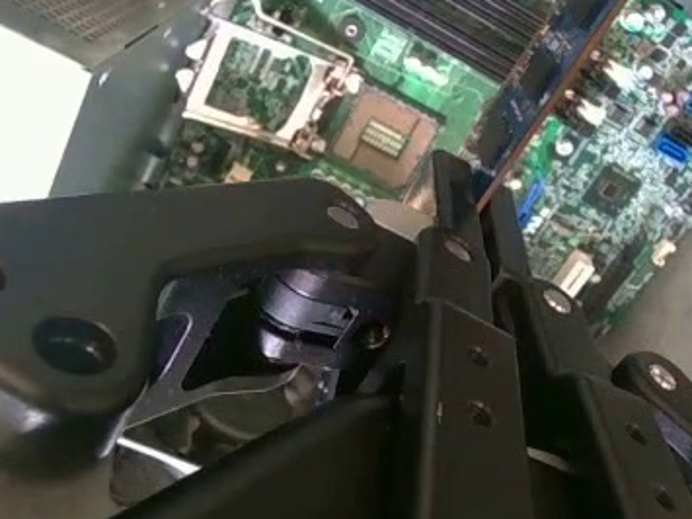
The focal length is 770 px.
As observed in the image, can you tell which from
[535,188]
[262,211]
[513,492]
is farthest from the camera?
[535,188]

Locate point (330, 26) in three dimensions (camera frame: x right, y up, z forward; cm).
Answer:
(-0.7, 10.4, 34.3)

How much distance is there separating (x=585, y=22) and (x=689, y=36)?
229 mm

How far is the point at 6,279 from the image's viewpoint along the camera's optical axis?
0.075m

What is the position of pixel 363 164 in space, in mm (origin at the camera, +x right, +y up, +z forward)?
(9, 46, 372)

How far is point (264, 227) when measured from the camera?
0.103 m

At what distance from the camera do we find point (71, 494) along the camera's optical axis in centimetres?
7.1

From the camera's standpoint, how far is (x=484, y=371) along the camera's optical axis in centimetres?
9.0

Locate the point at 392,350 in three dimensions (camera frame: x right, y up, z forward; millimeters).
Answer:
(6, -12, 101)

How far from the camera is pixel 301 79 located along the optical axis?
14.04 inches

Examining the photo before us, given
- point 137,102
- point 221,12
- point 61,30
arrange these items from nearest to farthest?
point 61,30 < point 137,102 < point 221,12

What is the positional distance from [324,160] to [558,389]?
28.8cm

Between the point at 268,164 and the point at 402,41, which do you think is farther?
the point at 268,164

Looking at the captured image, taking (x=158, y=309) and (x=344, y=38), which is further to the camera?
(x=344, y=38)

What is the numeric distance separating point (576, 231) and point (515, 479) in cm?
32.3

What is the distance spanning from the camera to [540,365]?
0.344 feet

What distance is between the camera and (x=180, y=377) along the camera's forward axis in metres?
0.096

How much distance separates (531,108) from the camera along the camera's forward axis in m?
0.143

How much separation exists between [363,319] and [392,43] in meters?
0.255

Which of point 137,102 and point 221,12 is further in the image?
point 221,12

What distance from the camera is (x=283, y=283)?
10.6 centimetres

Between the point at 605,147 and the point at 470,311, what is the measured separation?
0.915 feet

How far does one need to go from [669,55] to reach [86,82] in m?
0.250
